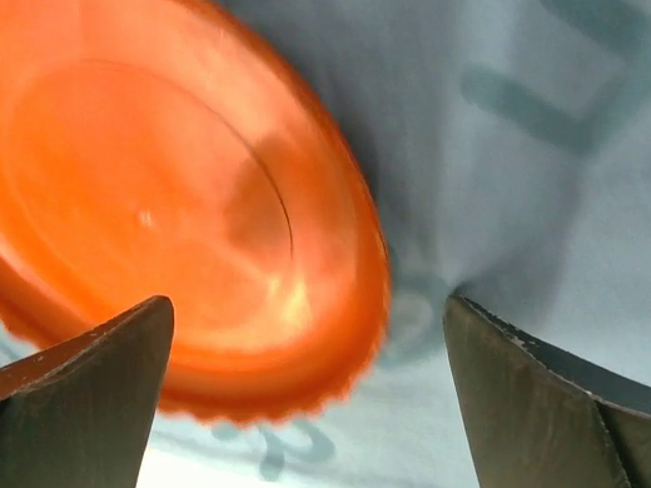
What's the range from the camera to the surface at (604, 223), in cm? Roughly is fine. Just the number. 12
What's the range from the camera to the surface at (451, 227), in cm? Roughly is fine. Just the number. 14
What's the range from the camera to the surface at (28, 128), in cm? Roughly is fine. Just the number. 15
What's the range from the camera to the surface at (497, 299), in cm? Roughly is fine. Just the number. 15
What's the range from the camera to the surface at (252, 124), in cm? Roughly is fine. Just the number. 13
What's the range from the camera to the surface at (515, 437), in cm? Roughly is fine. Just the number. 10
